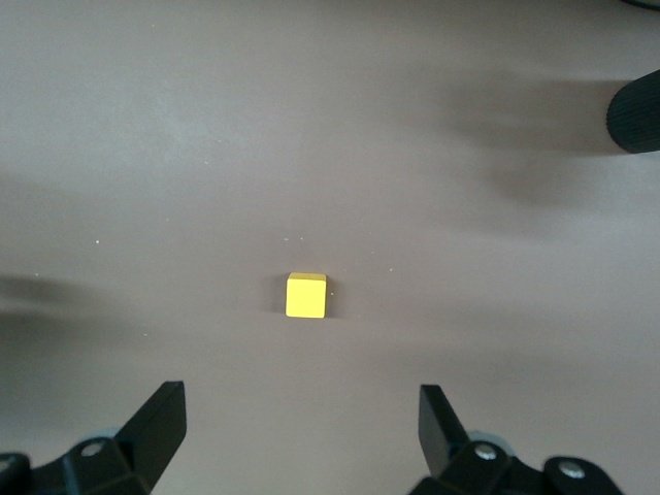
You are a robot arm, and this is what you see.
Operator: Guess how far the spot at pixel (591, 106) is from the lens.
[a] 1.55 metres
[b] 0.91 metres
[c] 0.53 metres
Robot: c
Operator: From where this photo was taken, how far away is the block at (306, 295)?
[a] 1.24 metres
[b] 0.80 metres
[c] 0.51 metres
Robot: c
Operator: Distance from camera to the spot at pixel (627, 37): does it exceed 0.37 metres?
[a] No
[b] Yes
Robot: b
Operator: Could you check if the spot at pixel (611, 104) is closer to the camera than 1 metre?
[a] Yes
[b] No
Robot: a
